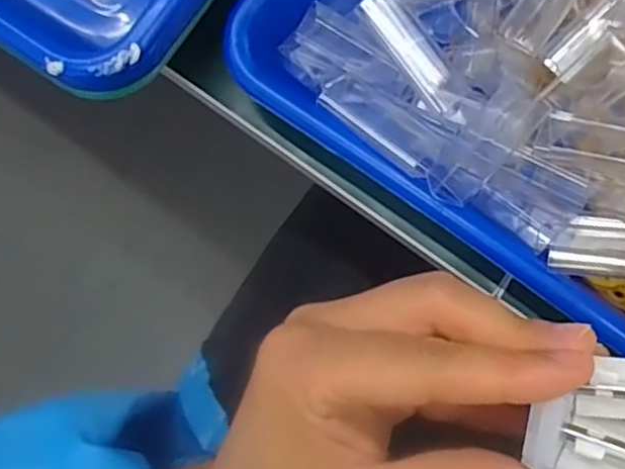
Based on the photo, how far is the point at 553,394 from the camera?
0.182 meters

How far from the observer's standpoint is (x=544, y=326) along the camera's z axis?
0.196 metres

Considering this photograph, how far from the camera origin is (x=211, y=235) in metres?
1.495

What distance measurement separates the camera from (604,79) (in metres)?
0.270

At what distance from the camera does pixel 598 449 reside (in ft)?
0.592

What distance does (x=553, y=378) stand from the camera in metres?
0.182

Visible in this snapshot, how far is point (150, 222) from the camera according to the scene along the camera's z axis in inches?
57.62

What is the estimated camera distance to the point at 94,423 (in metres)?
0.257

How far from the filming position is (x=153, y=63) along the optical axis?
0.985 feet
